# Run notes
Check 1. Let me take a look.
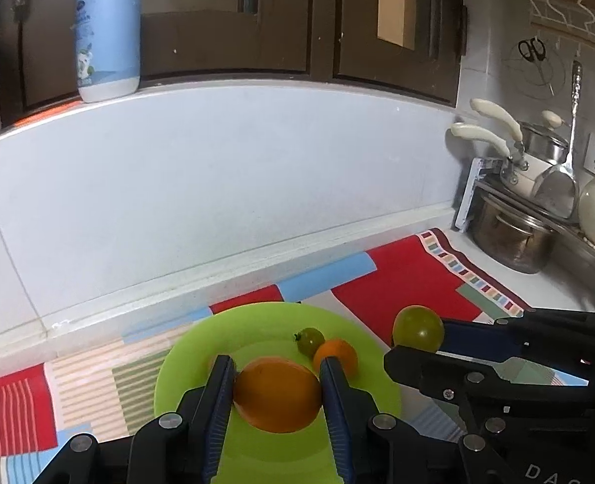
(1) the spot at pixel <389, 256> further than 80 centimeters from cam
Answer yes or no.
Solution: no
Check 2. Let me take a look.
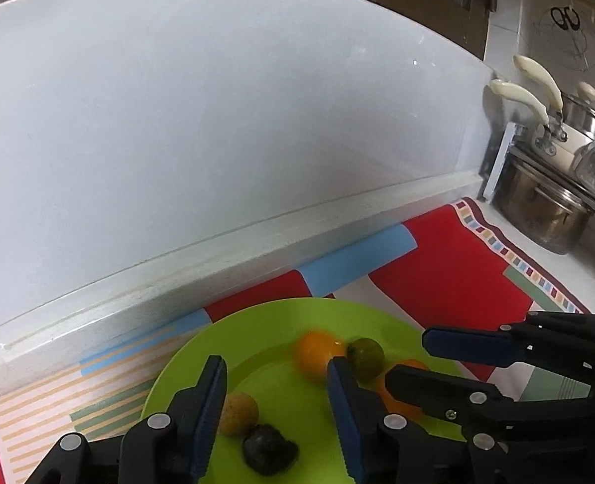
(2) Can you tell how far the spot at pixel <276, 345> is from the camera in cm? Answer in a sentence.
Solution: I'd say 20.0 centimeters.
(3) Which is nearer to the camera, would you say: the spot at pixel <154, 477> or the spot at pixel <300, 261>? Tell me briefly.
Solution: Should be the spot at pixel <154, 477>.
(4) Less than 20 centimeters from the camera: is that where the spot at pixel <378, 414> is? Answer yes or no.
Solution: yes
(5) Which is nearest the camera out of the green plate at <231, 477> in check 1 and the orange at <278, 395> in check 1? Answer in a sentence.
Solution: The orange is closer to the camera.
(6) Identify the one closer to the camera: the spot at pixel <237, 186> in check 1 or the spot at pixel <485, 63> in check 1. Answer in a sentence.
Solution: The spot at pixel <237, 186> in check 1 is in front.
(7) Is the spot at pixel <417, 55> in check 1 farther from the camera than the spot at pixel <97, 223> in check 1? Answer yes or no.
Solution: yes
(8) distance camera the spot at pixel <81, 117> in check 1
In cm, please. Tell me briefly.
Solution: About 18.8 centimeters.
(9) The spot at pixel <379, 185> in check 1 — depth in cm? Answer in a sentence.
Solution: I'd say 43.4 centimeters.
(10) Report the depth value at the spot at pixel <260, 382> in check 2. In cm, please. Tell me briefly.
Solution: Looks like 18.2 centimeters.
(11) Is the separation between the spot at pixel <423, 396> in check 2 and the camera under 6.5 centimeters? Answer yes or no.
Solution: no
